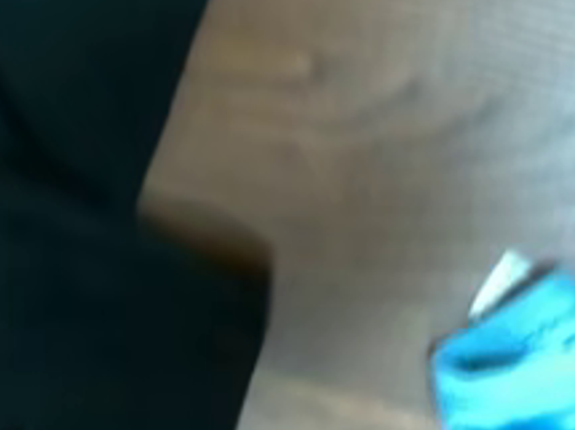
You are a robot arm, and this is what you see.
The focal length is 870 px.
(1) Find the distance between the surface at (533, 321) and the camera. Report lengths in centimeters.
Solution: approx. 32.2 cm
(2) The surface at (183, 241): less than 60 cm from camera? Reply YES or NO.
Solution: YES
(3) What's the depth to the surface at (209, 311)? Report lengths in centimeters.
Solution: approx. 33.2 cm
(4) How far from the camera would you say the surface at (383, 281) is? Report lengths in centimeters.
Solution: approx. 32.9 cm
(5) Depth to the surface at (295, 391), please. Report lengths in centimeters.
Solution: approx. 34.1 cm
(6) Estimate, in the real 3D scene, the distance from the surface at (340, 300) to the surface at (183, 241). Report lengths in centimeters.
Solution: approx. 6.2 cm
